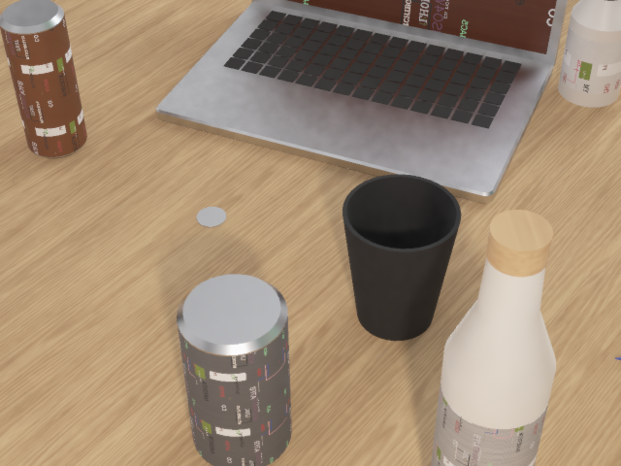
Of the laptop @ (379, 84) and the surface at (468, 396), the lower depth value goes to the surface at (468, 396).
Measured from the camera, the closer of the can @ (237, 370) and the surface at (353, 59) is the can @ (237, 370).
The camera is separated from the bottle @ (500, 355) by 0.538 metres.
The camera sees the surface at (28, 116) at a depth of 0.895 metres.
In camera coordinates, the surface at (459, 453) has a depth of 0.589 metres.
